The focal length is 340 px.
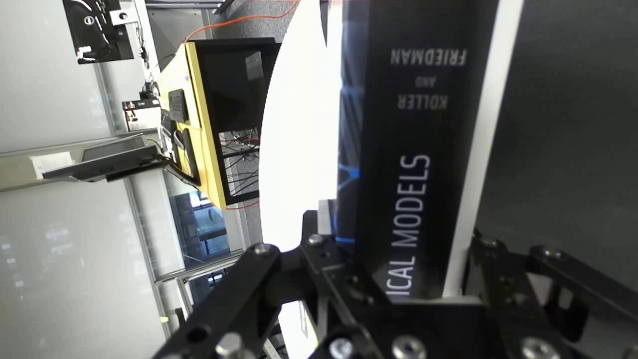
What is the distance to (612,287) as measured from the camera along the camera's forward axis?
0.320ft

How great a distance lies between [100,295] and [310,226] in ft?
13.629

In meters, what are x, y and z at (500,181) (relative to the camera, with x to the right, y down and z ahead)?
(0.140, 0.002, 0.257)

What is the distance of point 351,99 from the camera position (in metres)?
0.102

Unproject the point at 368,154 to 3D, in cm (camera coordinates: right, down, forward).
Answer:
(1.7, -0.8, 10.7)

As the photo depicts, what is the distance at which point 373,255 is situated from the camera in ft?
0.396

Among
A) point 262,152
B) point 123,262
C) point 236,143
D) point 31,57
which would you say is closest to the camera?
point 262,152

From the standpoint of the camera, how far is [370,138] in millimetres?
105

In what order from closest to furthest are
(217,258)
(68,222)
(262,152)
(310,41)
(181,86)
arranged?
(310,41) < (262,152) < (181,86) < (68,222) < (217,258)

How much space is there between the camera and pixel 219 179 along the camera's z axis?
1273 mm

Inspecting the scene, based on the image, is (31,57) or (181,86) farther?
(31,57)

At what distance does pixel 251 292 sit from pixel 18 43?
3.928 m

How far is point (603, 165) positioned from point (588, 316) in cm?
14.4

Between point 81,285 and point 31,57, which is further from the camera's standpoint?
point 81,285

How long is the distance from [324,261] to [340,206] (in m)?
0.019

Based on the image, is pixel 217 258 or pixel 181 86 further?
pixel 217 258

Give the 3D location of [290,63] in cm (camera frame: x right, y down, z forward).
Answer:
(-3.6, -17.5, 51.7)

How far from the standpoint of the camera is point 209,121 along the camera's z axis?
3.958ft

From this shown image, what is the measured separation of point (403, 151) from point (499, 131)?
18.1 cm

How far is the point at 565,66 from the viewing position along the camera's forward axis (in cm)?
20.4

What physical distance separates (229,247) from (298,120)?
399.5cm

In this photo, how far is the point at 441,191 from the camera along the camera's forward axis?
11.1cm

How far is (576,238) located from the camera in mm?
219
